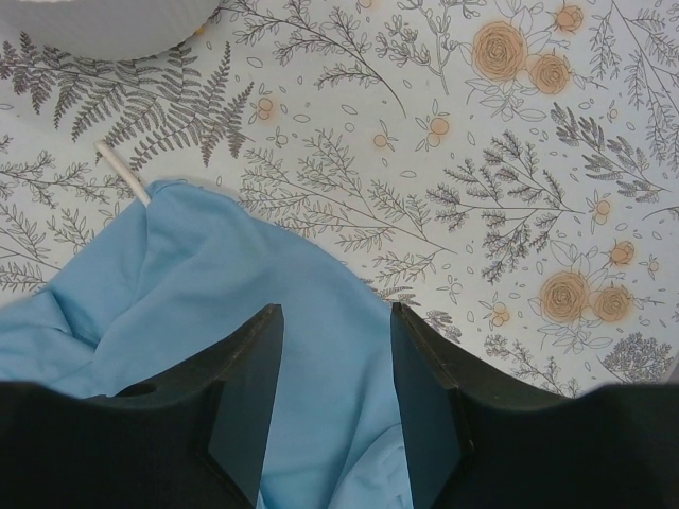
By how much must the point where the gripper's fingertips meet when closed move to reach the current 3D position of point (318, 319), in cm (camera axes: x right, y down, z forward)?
(-1.2, 2.1, 12.5)

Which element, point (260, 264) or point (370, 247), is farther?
point (370, 247)

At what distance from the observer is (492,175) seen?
0.954 ft

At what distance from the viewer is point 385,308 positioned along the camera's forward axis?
0.280 m

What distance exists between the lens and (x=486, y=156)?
0.289 metres

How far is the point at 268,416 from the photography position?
121mm

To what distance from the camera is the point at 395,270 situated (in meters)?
0.290

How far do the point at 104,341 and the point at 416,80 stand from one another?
25.9cm

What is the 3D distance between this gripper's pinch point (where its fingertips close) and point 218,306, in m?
0.133

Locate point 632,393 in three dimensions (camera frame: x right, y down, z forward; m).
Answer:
(0.024, 0.011, 0.034)

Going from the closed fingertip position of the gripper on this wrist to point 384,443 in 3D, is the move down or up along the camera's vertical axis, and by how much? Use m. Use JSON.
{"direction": "down", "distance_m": 0.096}

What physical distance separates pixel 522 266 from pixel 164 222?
245mm

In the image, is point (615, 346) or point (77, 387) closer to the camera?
point (77, 387)

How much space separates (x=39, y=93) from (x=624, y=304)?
0.427 meters

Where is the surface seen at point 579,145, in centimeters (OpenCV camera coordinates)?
(17.2, -8.1, 29.6)

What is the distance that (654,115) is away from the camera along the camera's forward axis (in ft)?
0.986

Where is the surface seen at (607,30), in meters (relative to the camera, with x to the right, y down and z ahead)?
(0.188, -0.161, 0.289)

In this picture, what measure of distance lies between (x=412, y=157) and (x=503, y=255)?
96 millimetres

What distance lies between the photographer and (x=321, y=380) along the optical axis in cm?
27.8

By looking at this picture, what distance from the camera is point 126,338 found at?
0.829 ft

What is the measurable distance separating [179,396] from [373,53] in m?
0.262

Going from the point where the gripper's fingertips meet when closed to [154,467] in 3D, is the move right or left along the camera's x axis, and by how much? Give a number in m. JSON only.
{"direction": "left", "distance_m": 0.024}

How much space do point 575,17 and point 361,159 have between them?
0.591 ft

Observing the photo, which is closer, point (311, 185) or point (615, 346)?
point (311, 185)

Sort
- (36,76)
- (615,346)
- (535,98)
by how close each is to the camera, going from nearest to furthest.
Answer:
(36,76), (535,98), (615,346)

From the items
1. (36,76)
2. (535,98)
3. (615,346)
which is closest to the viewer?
(36,76)

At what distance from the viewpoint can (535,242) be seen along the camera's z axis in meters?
0.300
